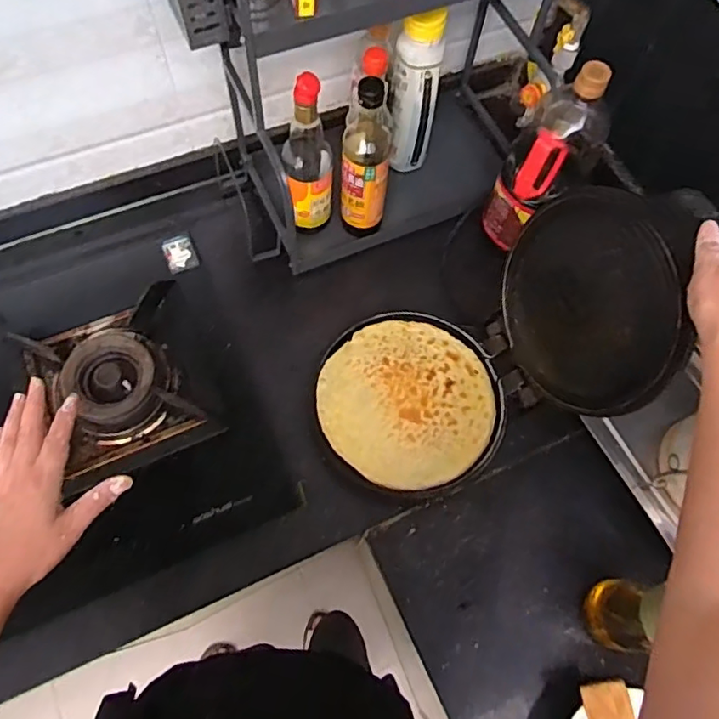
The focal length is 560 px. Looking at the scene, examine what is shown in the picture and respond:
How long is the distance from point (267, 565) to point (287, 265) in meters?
0.42

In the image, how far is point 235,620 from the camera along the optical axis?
4.252 ft

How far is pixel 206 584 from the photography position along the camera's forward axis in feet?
2.25

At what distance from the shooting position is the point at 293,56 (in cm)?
82.2

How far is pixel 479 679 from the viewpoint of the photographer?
0.64 m

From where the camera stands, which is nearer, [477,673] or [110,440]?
[477,673]

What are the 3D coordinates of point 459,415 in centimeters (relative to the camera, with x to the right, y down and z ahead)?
(12.8, 7.2, 71.6)

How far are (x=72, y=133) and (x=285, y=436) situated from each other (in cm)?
49.5

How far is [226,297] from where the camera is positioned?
0.81m

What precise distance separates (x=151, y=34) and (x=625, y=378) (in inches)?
26.86

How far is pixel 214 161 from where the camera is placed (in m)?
0.86

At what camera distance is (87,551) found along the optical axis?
2.158 feet

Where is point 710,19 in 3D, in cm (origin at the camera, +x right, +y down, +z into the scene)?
(42.1, -40.7, 66.9)

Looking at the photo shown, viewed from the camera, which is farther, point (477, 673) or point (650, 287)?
point (477, 673)

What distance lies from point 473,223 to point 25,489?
0.70 meters

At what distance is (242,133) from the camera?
33.17 inches

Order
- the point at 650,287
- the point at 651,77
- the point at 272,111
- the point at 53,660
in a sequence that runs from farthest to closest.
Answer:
the point at 272,111
the point at 651,77
the point at 53,660
the point at 650,287

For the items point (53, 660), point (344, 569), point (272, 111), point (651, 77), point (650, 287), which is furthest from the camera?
point (344, 569)

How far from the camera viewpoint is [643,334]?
55.7 centimetres

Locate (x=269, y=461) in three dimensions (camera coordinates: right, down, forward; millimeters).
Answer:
(-117, 133, 730)

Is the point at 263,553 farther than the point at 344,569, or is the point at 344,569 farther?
the point at 344,569

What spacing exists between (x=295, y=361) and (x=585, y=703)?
0.52 meters

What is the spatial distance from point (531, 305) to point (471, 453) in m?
0.20
